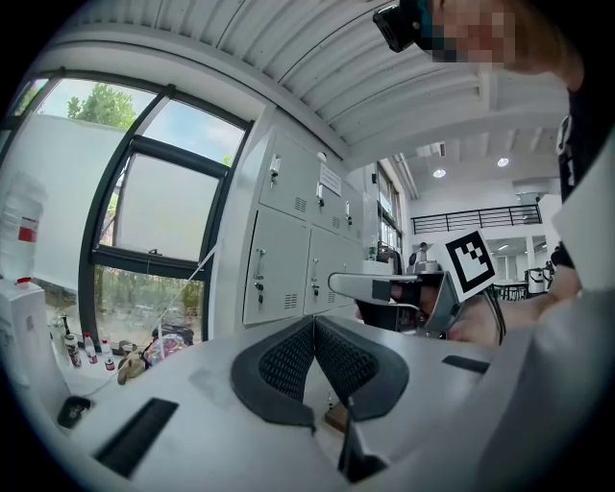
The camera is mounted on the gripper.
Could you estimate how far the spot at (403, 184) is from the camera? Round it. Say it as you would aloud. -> sixteen feet
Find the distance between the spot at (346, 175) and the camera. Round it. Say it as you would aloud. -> six feet
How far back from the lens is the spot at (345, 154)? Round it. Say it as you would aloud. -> six feet
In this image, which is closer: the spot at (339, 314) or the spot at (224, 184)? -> the spot at (339, 314)
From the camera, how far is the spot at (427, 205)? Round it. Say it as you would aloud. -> sixteen feet
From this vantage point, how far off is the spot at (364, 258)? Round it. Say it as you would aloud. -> four feet
